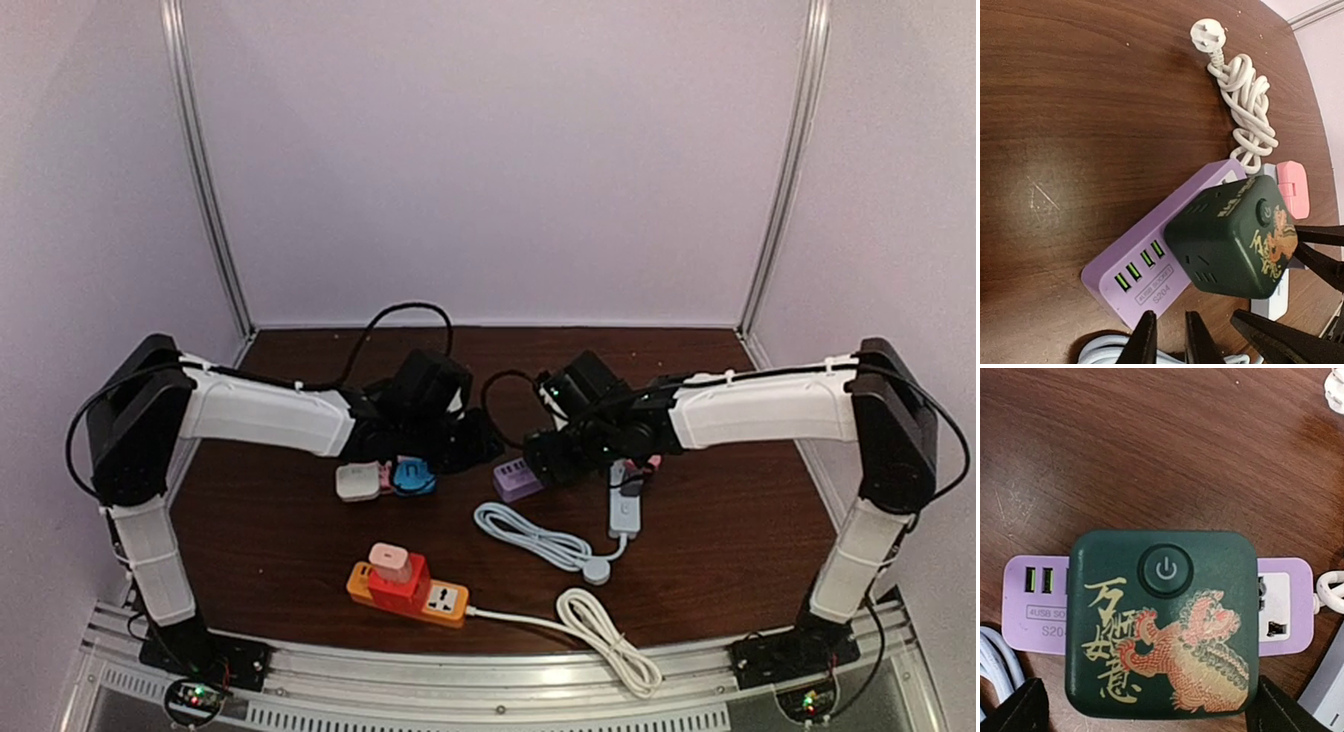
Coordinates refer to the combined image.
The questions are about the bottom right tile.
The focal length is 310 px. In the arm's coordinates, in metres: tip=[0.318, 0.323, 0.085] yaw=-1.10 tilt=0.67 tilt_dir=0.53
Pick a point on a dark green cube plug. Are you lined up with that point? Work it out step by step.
Dark green cube plug: at (1160, 619)
Spot straight below the gripper: (1146, 695)
Gap right in the picture: about 0.005 m
Gap up in the picture: about 0.027 m
Picture right, in the arm's axes = (cos(yaw), sin(yaw)) = (cos(-1.10), sin(-1.10)) = (0.454, -0.891)
Picture up, in the arm's axes = (-sin(yaw), cos(yaw)) = (0.891, 0.454)
Move = gap right * picture right + gap up * picture up = 0.005 * (0.454, -0.891) + 0.027 * (0.891, 0.454) = (0.026, 0.008) m
Target = tip + move = (0.318, 0.323) + (0.026, 0.008) = (0.344, 0.331) m
Distance to move = sqrt(0.026^2 + 0.008^2) = 0.027 m
Lined up (within 0.02 m)? 0.027 >= 0.02, so no
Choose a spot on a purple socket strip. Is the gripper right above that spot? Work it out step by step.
Purple socket strip: at (1033, 601)
Spot straight below the gripper: (1146, 695)
Gap right in the picture: about -0.057 m
Gap up in the picture: about 0.034 m
Picture right, in the arm's axes = (cos(yaw), sin(yaw)) = (cos(-1.10), sin(-1.10)) = (0.454, -0.891)
Picture up, in the arm's axes = (-sin(yaw), cos(yaw)) = (0.891, 0.454)
Move = gap right * picture right + gap up * picture up = -0.057 * (0.454, -0.891) + 0.034 * (0.891, 0.454) = (0.004, 0.066) m
Target = tip + move = (0.318, 0.323) + (0.004, 0.066) = (0.322, 0.389) m
Distance to move = sqrt(0.004^2 + 0.066^2) = 0.066 m
Lined up (within 0.02 m)? 0.066 >= 0.02, so no
